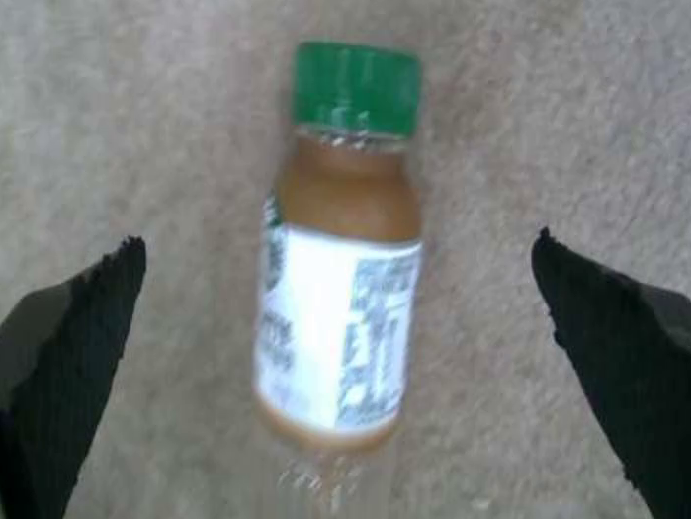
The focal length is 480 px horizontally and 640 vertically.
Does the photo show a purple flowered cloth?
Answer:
no
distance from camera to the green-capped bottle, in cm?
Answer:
14 cm
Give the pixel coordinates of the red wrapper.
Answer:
This image doesn't seem to have a red wrapper in it.
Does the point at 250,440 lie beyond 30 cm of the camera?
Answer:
no
